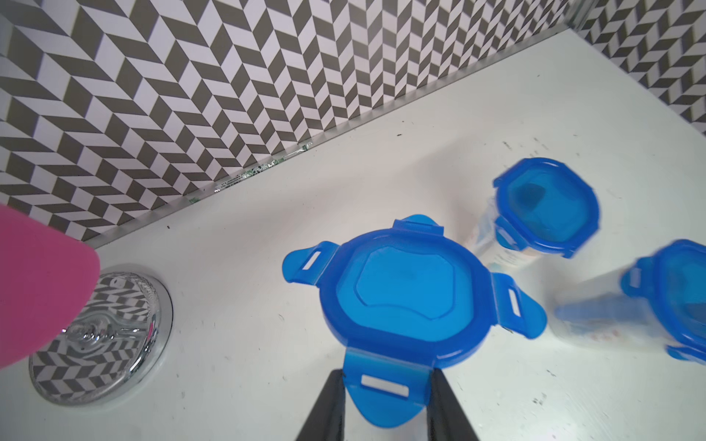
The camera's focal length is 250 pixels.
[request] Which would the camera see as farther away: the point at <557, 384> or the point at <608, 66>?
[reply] The point at <608, 66>, by depth.
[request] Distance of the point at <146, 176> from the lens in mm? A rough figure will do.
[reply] 354 millimeters.
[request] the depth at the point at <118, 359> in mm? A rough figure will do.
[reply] 292 millimeters.
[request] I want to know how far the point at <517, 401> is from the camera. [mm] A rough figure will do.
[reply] Close to 285 millimeters.
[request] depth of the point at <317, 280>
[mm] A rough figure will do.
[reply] That's 128 millimeters.
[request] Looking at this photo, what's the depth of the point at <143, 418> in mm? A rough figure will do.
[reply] 283 millimeters, roughly.
